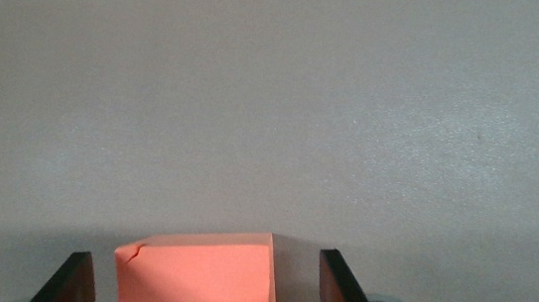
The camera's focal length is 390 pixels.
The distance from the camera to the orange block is 14 centimetres.
